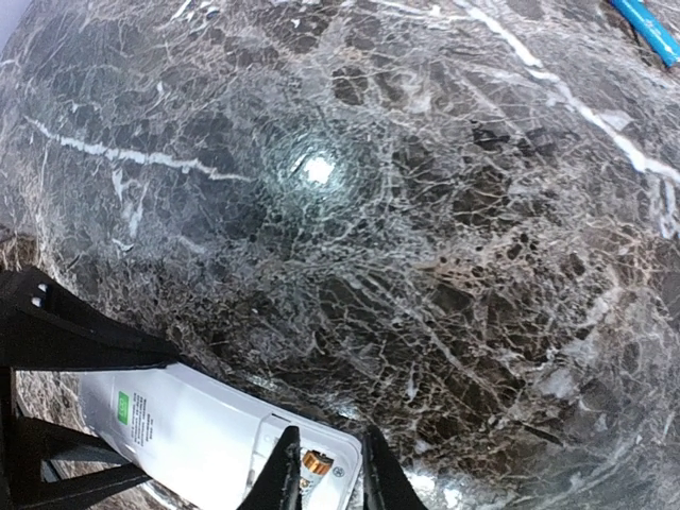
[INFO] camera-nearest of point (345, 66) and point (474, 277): point (474, 277)
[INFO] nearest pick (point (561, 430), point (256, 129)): point (561, 430)
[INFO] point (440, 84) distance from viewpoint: 121 mm
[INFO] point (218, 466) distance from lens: 115 mm
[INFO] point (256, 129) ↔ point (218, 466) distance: 135 mm
